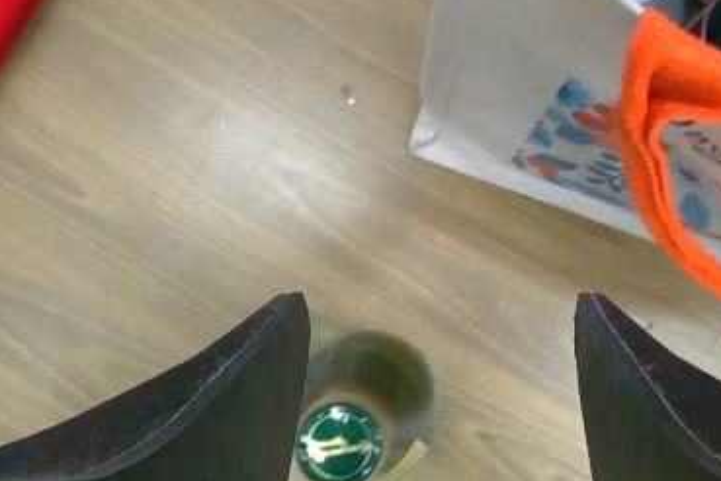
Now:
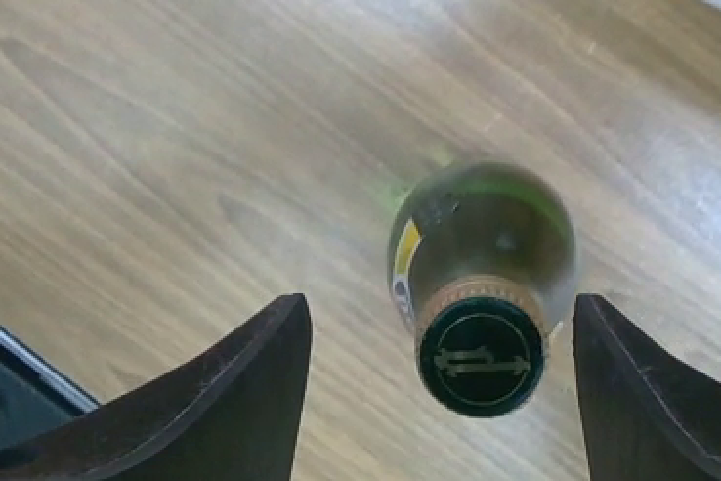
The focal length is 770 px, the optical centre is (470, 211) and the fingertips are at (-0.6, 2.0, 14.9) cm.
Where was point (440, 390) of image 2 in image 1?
[311, 473]
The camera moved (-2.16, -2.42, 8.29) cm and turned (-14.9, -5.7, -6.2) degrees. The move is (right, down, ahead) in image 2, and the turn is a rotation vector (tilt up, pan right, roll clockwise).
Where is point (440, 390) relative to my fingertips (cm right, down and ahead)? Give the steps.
Same point in image 1: (311, 473)
Lens distortion: small
With the camera's turn undone = (311, 473) rotated by (14.9, 5.7, 6.2) degrees = (380, 248)
Disparity in y = 248 - 390 = -142 px
Pixels from centre = 248 - 211 = 37 px
Depth = (focal length * move down - pixels from centre * move ahead) / disparity = (770 * (-2.42) - 37 * 8.29) / (-142) = (-1863.4 - 306.73) / (-142) = -2170.13 / (-142) = 15.3 cm
Right of the camera = (x - centre x) * depth / focal length = (440 - 470) * 15.3 / 770 = -0.6 cm
Down from the camera = (y - centre y) * depth / focal length = (390 - 211) * 15.3 / 770 = 3.6 cm
Offset = (right, down, depth) - fingertips = (-0.6, 3.6, 15.3) - (-0.6, 2.0, 14.9) = (0.0, 1.6, 0.4) cm
Is that point where the fingertips would close? maybe
